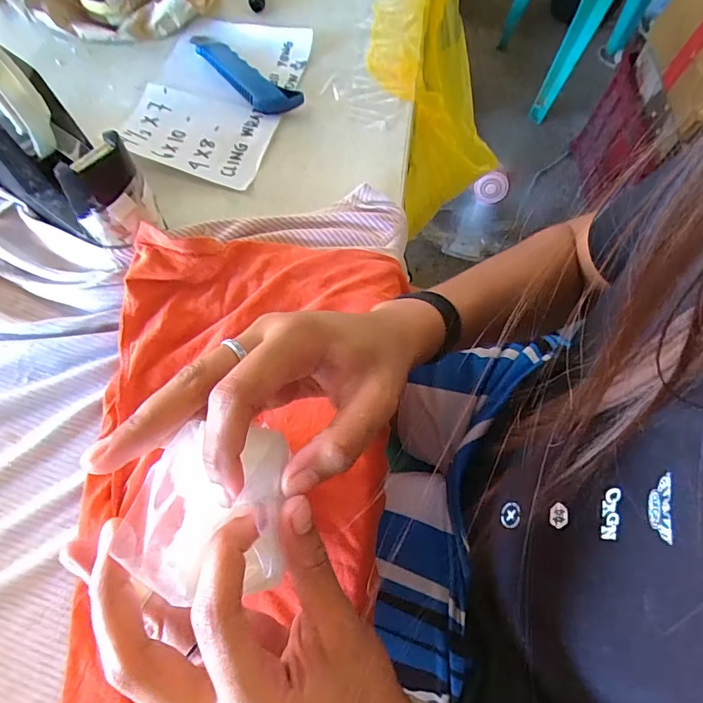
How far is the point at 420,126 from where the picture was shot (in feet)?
1.69

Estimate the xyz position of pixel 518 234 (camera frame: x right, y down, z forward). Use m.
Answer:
(0.469, -0.327, 1.302)

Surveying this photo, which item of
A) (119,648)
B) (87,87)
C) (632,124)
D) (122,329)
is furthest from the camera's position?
(632,124)

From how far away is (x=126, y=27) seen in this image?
47.2 centimetres

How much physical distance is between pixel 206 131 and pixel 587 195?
4.114 ft

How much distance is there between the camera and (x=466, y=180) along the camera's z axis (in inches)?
25.76

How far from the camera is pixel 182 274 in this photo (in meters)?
0.33

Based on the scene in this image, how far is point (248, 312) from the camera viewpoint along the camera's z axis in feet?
1.10

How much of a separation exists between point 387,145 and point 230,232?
17.1 cm

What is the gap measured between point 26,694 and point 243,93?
1.556 ft

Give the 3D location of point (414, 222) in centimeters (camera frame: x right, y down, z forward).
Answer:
(9.9, -20.2, 72.8)

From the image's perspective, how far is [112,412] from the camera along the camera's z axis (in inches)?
12.08

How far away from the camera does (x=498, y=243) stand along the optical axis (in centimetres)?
127.1

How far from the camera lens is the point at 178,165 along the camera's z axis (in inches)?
15.87

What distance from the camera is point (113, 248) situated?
326mm

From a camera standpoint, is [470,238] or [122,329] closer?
[122,329]

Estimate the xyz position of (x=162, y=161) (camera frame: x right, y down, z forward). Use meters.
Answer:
(-0.164, -0.164, 0.402)

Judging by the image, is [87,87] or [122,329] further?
[87,87]

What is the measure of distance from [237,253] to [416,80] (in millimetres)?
285

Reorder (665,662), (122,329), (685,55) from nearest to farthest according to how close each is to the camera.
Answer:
(665,662), (122,329), (685,55)

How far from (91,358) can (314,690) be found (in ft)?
0.85

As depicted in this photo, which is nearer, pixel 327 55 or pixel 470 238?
pixel 327 55

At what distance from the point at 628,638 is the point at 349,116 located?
1.447ft
